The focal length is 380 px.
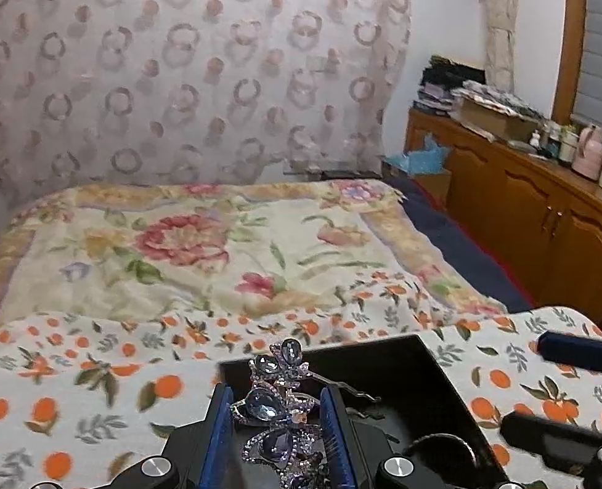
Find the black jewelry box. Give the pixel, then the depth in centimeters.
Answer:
(427, 375), 21.6 centimeters

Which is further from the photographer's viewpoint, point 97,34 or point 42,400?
point 97,34

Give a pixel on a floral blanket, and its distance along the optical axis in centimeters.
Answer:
(187, 246), 96.8 centimeters

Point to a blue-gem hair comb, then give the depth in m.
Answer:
(279, 424), 0.106 m

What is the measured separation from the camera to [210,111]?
6.031ft

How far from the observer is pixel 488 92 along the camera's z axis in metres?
1.58

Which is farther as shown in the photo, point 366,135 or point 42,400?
point 366,135

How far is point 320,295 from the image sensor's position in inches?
32.13

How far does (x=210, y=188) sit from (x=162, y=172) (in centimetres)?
76.5

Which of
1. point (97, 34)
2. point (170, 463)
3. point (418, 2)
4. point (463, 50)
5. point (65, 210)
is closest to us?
point (170, 463)

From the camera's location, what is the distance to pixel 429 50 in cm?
198.9

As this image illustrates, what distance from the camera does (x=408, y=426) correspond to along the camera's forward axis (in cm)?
22.5

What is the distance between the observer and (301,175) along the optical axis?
2.17 metres

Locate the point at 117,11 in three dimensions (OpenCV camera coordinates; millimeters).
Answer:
(-840, -1170, 1426)

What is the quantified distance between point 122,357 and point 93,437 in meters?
0.34

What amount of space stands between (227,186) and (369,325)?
2.765 ft

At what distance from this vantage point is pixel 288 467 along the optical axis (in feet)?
0.33

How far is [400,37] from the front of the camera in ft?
6.16

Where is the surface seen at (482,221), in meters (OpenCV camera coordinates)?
(0.869, -0.134, 1.674)

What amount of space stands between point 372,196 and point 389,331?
2.595 feet
